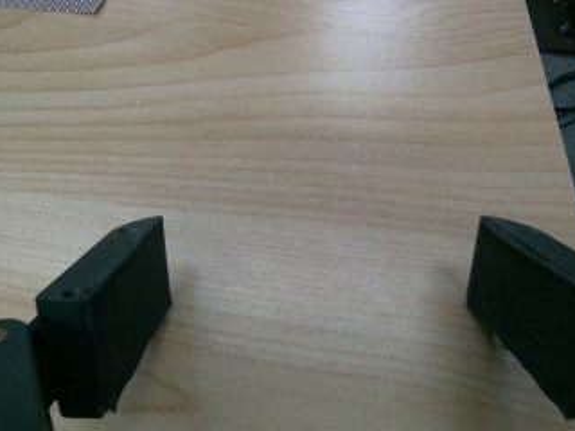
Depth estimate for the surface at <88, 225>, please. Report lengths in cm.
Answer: 11.3
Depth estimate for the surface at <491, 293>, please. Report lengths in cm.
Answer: 8.0
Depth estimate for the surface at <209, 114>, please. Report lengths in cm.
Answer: 13.3
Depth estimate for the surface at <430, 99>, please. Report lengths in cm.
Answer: 13.6
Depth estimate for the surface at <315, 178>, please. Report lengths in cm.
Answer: 12.0
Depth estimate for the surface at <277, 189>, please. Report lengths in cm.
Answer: 11.8
